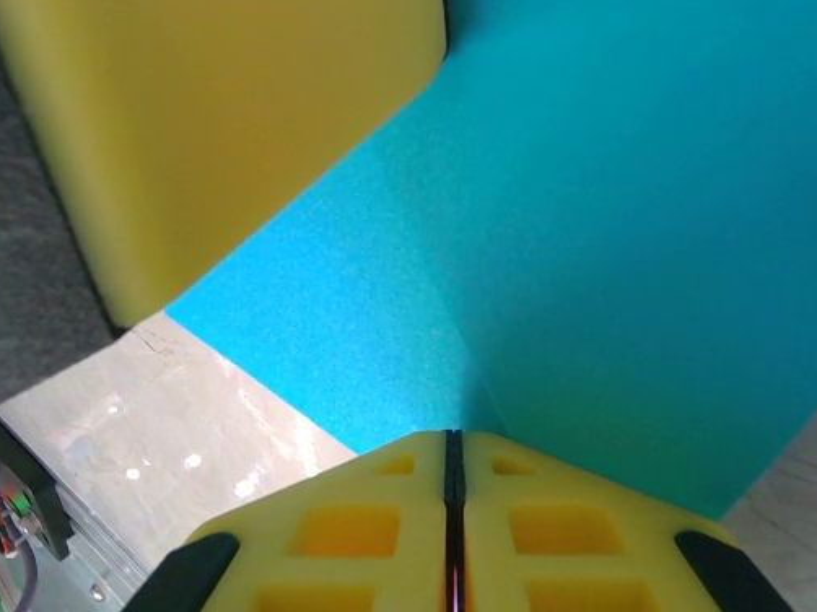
the teal paper at (674, 179) from gripper fingertips: 0.055 m
